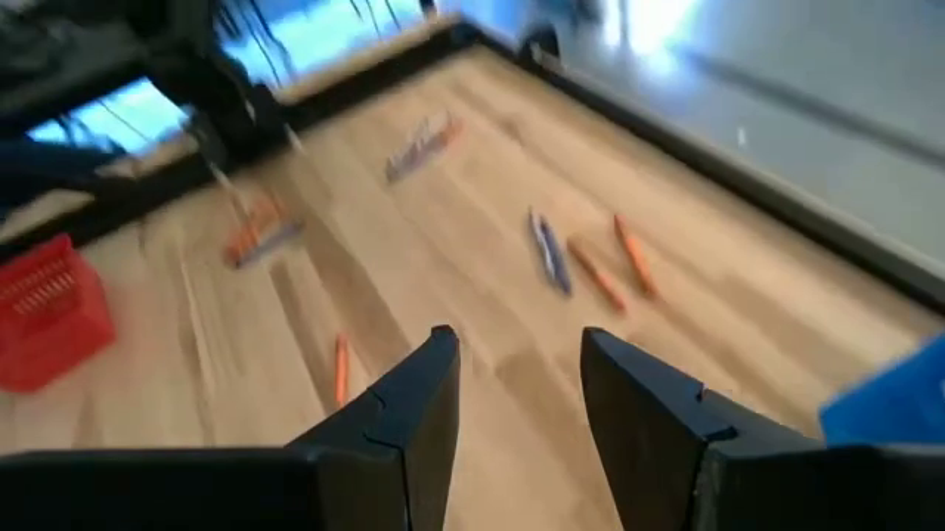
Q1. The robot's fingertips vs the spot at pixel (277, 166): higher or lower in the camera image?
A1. lower

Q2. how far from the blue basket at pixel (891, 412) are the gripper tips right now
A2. 29.0 centimeters

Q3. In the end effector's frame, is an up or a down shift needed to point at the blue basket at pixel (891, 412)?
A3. down

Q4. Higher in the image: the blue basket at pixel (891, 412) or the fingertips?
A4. the fingertips

